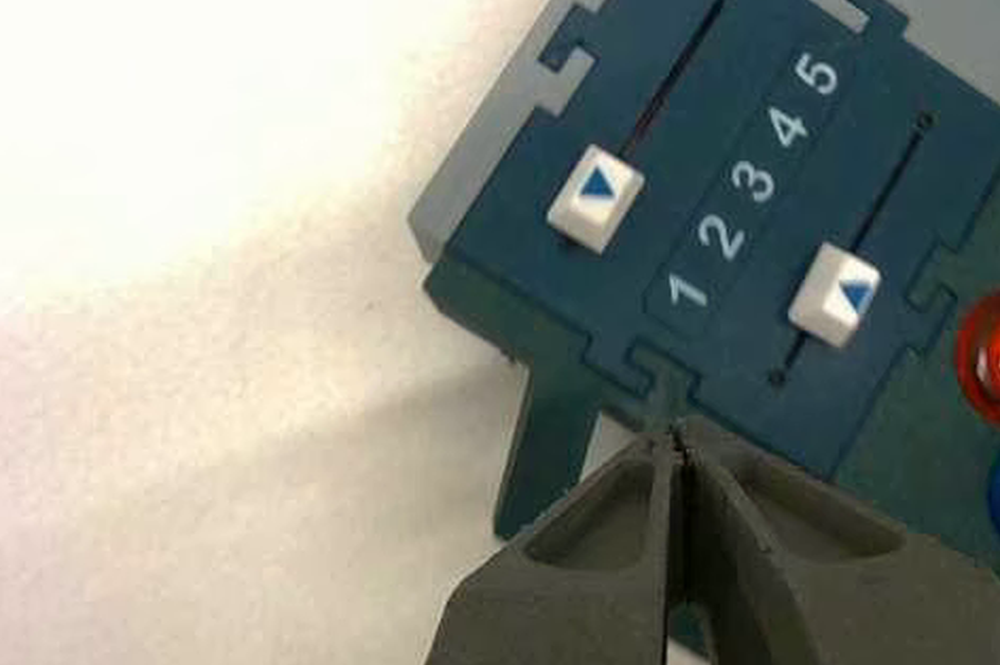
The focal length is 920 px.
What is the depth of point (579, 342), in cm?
20.1
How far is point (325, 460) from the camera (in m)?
0.277
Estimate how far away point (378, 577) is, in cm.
27.7
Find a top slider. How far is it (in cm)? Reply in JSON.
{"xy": [594, 198], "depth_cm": 18.9}
